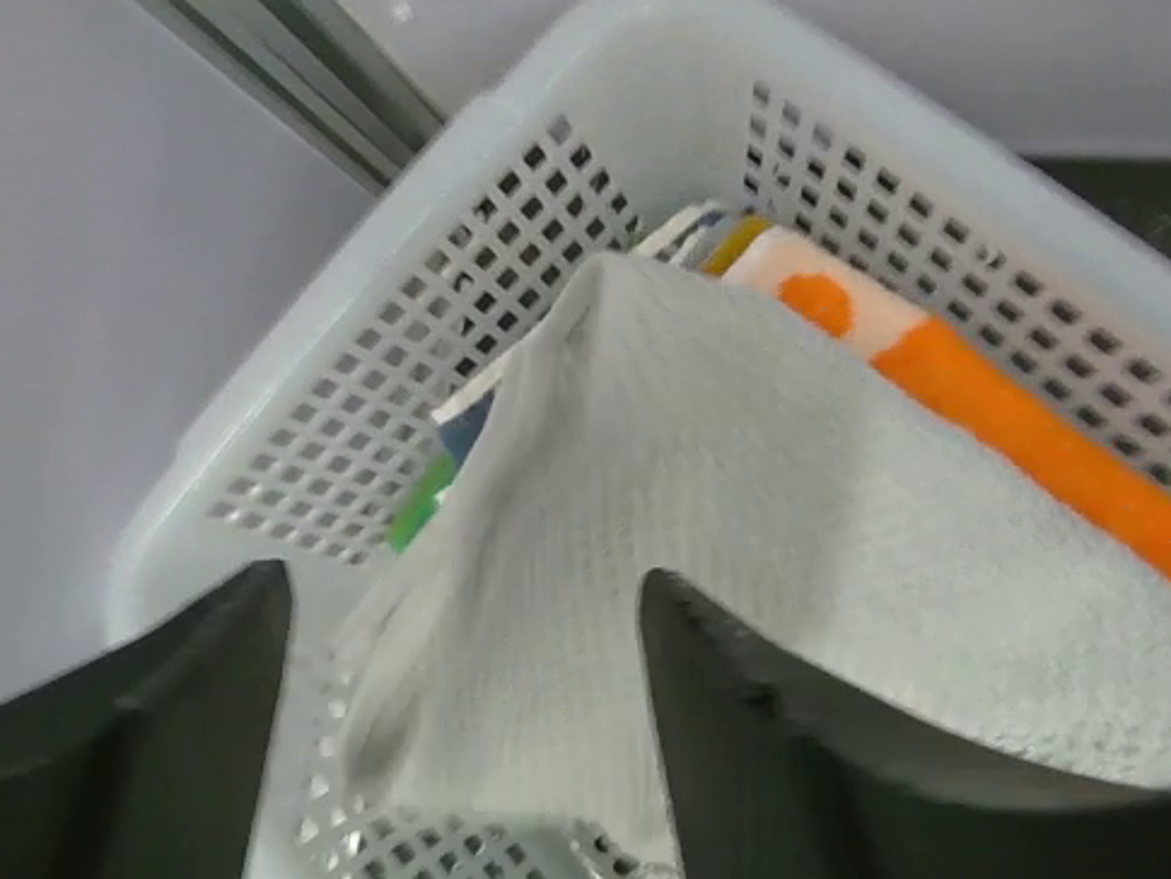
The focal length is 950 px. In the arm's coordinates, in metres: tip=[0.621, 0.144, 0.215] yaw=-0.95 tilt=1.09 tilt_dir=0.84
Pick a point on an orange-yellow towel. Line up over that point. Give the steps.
Orange-yellow towel: pixel (916, 351)
Going straight down, the gripper lands at: (610, 616)
Offset right in the picture ≈ 0.076 m
Offset up in the picture ≈ 0.065 m
Picture right, in the arm's axes = (cos(yaw), sin(yaw)) = (cos(-0.95), sin(-0.95)) = (0.582, -0.813)
Picture up, in the arm's axes = (-sin(yaw), cos(yaw)) = (0.813, 0.582)
Move = offset right * picture right + offset up * picture up = 0.076 * (0.582, -0.813) + 0.065 * (0.813, 0.582) = (0.097, -0.024) m
New position = tip + move = (0.621, 0.144) + (0.097, -0.024) = (0.718, 0.120) m
Length of the move = sqrt(0.097^2 + (-0.024)^2) = 0.100 m
Lined up before the move (within 0.02 m)? 0.100 >= 0.02, so no
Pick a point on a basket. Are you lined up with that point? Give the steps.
Basket: pixel (670, 92)
Going straight down, the gripper lands at: (610, 616)
Offset right in the picture ≈ 0.017 m
Offset up in the picture ≈ 0.148 m
Picture right, in the arm's axes = (cos(yaw), sin(yaw)) = (cos(-0.95), sin(-0.95)) = (0.582, -0.813)
Picture up, in the arm's axes = (-sin(yaw), cos(yaw)) = (0.813, 0.582)
Move = offset right * picture right + offset up * picture up = 0.017 * (0.582, -0.813) + 0.148 * (0.813, 0.582) = (0.130, 0.072) m
New position = tip + move = (0.621, 0.144) + (0.130, 0.072) = (0.751, 0.216) m
Length of the move = sqrt(0.130^2 + 0.072^2) = 0.149 m
Lined up (within 0.02 m)? 0.149 >= 0.02, so no
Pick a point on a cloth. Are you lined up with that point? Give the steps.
Cloth: pixel (679, 428)
Going straight down, the gripper lands at: (610, 616)
Offset right in the picture ≈ 0.020 m
Offset up in the picture ≈ 0.046 m
Picture right, in the arm's axes = (cos(yaw), sin(yaw)) = (cos(-0.95), sin(-0.95)) = (0.582, -0.813)
Picture up, in the arm's axes = (-sin(yaw), cos(yaw)) = (0.813, 0.582)
Move = offset right * picture right + offset up * picture up = 0.020 * (0.582, -0.813) + 0.046 * (0.813, 0.582) = (0.049, 0.011) m
New position = tip + move = (0.621, 0.144) + (0.049, 0.011) = (0.670, 0.155) m
Length of the move = sqrt(0.049^2 + 0.011^2) = 0.050 m
Lined up (within 0.02 m)? 0.050 >= 0.02, so no
